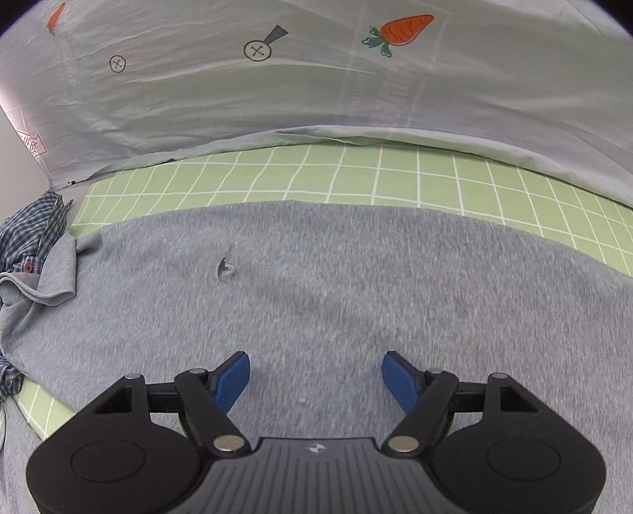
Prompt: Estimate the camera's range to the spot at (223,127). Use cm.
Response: 29.1 cm.

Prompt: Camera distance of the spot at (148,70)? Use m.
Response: 0.231 m.

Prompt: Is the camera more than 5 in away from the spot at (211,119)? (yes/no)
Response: Yes.

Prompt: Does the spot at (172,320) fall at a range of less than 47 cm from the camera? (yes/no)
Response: Yes.

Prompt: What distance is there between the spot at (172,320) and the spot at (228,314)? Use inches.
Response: 1.8 in.

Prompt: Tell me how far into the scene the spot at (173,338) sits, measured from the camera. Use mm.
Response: 183 mm.

